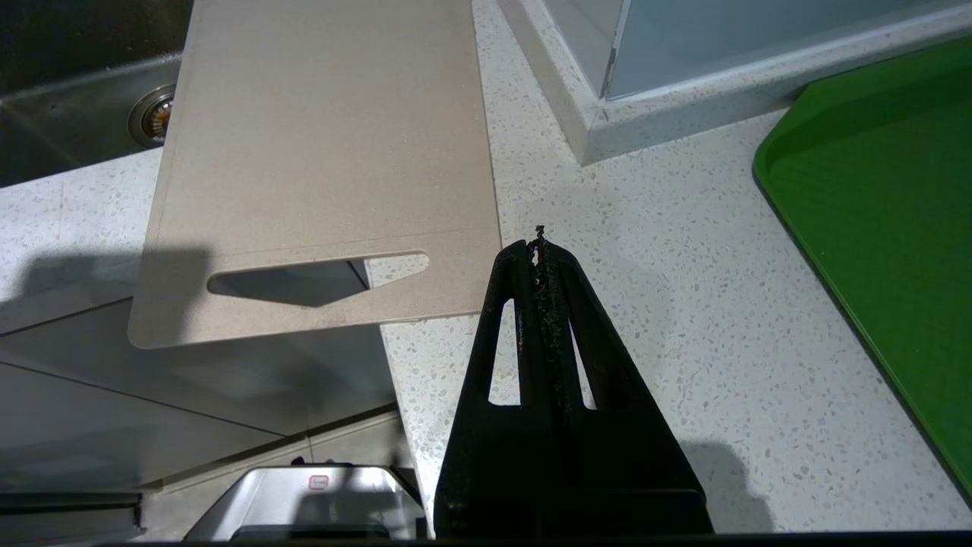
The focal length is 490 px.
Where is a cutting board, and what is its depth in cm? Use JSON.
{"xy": [326, 152], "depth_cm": 38.4}
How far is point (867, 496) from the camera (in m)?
0.28
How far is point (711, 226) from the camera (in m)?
0.36
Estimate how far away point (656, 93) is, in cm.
34.9
